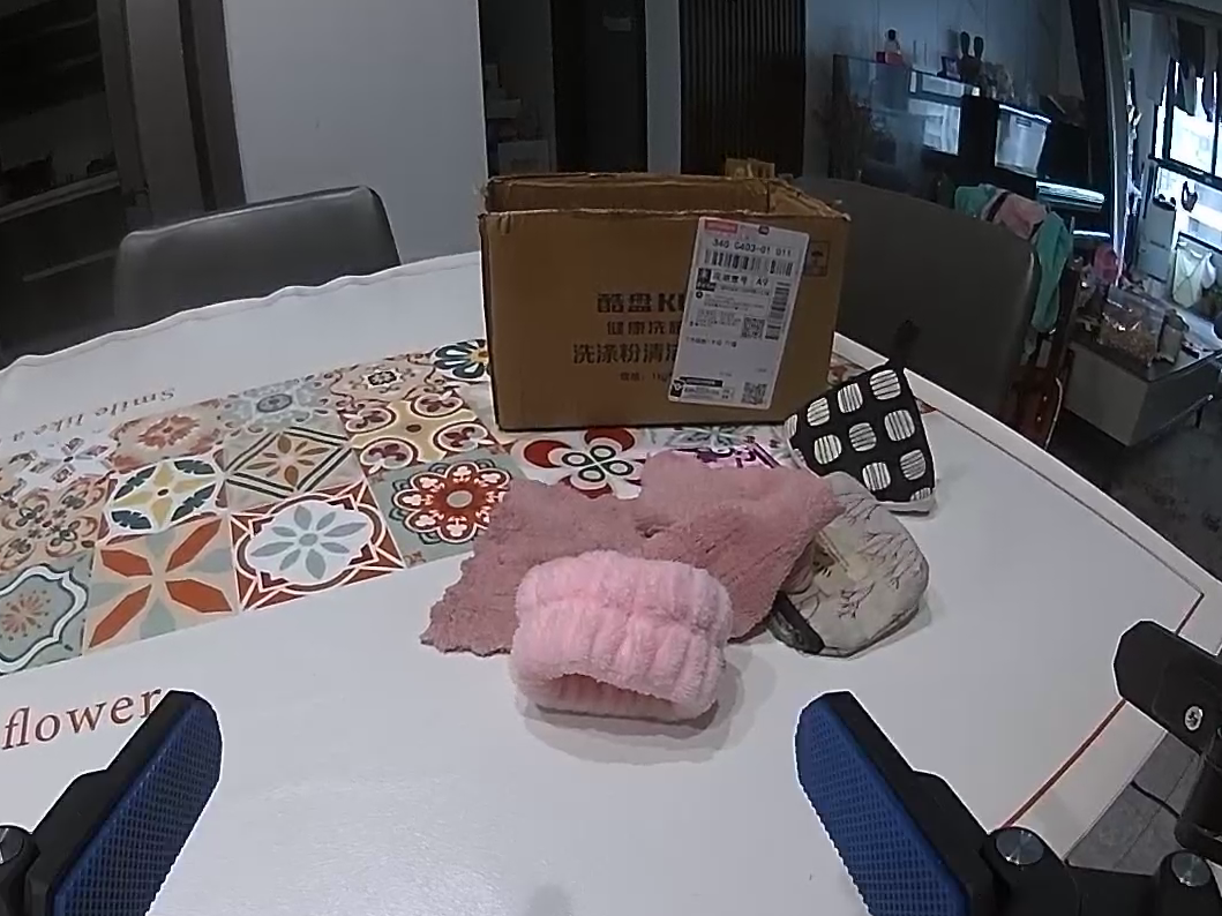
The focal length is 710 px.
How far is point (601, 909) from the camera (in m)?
0.206
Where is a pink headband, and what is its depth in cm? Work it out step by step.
Pixel: (617, 645)
Endpoints: (516, 625), (726, 646)
Size in pixels = sqrt((726 - 516)^2 + (646 - 625)^2) = 211 px
Physical size ≈ 8.0 cm
Depth = focal length * physical size / size in pixels = 710 * 8.0 / 211 = 26.9 cm
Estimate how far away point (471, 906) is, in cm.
21.0
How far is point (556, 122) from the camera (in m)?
3.475
